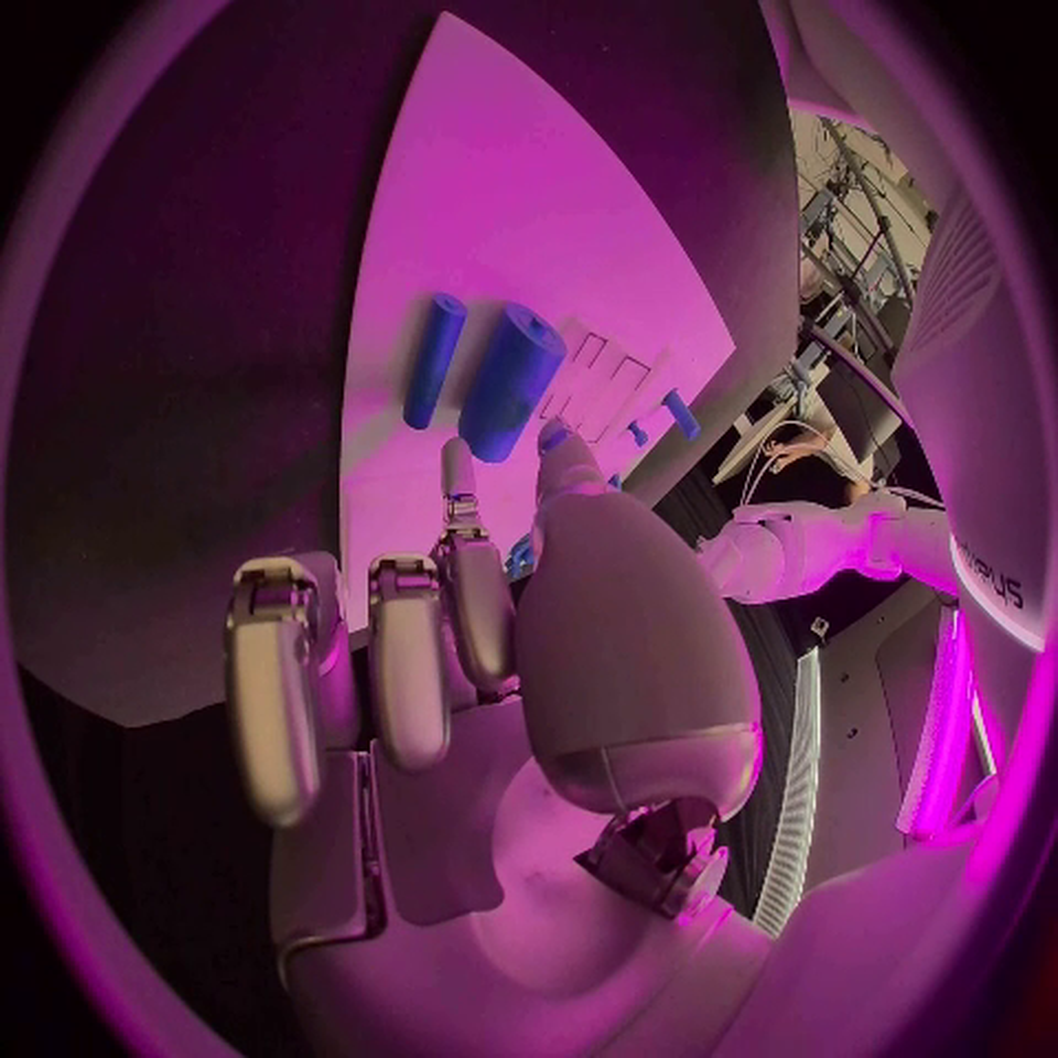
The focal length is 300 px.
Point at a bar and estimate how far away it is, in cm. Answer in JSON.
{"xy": [430, 360], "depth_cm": 11.0}
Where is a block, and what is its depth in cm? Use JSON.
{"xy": [510, 382], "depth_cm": 12.5}
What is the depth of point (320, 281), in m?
0.077
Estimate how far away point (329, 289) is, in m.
0.081
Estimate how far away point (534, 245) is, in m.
0.107
